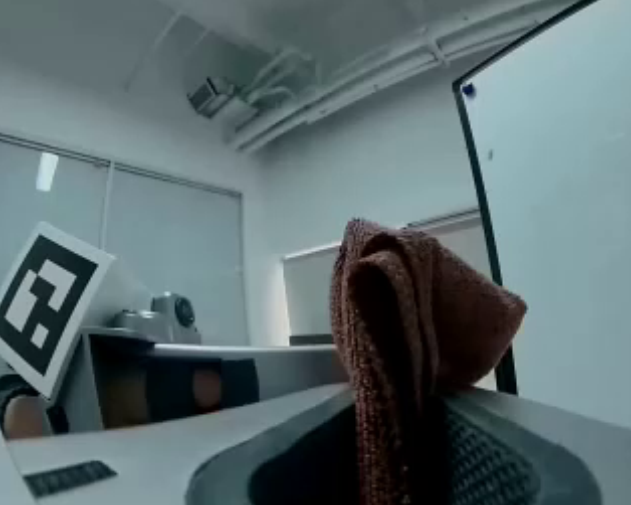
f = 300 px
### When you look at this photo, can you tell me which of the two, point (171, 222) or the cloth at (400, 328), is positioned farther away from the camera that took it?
point (171, 222)

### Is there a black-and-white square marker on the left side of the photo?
Yes, a black-and-white square marker is visible on the left side.

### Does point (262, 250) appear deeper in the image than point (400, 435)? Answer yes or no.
yes

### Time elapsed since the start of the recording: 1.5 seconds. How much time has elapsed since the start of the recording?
The elapsed time is 1.5 seconds.

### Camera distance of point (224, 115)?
about 279 cm

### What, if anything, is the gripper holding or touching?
The gripper appears to be holding a reddish-brown cloth.

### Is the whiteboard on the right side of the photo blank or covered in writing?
Mostly blank

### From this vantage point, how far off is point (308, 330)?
about 287 cm

